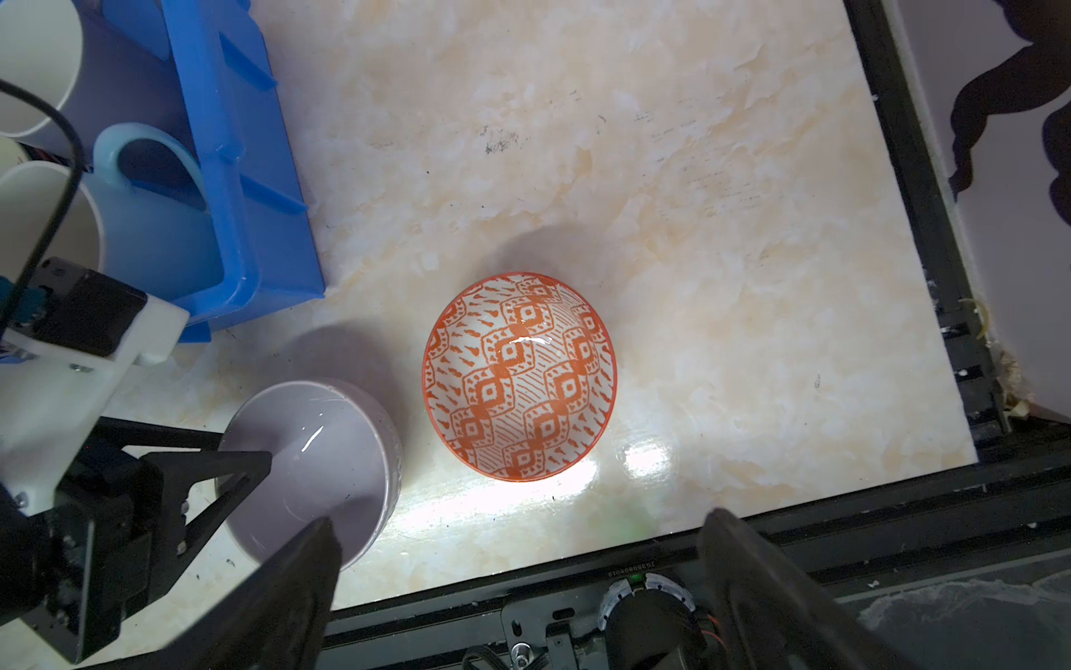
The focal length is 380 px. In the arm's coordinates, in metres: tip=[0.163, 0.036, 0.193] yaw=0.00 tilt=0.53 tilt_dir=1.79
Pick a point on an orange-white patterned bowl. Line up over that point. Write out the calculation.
Orange-white patterned bowl: at (519, 377)
Going straight down, the gripper lands at: (548, 409)
Gap right in the image ≈ -0.021 m
Gap up in the image ≈ 0.020 m
Image right, in the arm's axes = (cos(yaw), sin(yaw)) = (cos(0.00), sin(0.00)) = (1.000, 0.000)
Image up, in the arm's axes = (-sin(yaw), cos(yaw)) = (0.000, 1.000)
Move = gap right × image right + gap up × image up = -0.021 × (1.000, 0.000) + 0.020 × (0.000, 1.000) = (-0.021, 0.020) m
Goal = tip + move = (0.163, 0.036) + (-0.021, 0.020) = (0.142, 0.056) m
Distance to move = √((-0.021)² + 0.020²) = 0.029 m
Lined up already (within 0.02 m)? 0.029 ≥ 0.02, so no
